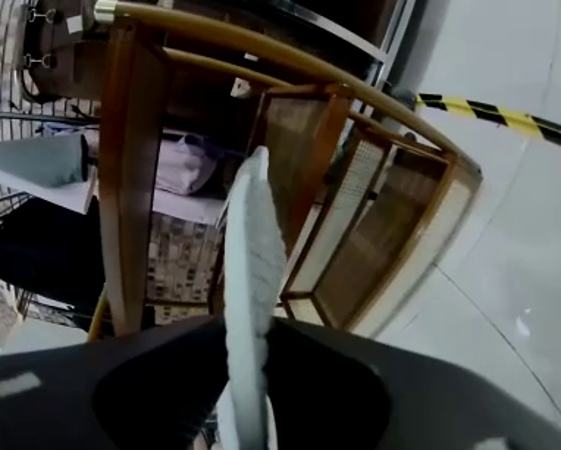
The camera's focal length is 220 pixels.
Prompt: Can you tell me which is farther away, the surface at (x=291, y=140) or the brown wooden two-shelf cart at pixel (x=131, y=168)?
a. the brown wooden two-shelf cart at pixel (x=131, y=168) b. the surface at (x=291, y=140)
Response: b. the surface at (x=291, y=140)

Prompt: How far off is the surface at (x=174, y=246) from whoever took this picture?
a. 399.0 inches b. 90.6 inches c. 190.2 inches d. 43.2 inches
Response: d. 43.2 inches

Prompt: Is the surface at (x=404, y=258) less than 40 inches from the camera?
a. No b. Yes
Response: b. Yes

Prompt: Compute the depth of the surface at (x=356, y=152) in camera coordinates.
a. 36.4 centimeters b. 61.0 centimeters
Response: b. 61.0 centimeters

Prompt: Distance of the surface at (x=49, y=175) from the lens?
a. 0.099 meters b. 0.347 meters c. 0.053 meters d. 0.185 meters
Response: b. 0.347 meters

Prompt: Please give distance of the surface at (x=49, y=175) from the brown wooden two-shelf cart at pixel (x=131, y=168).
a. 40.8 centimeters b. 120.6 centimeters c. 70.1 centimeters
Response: a. 40.8 centimeters

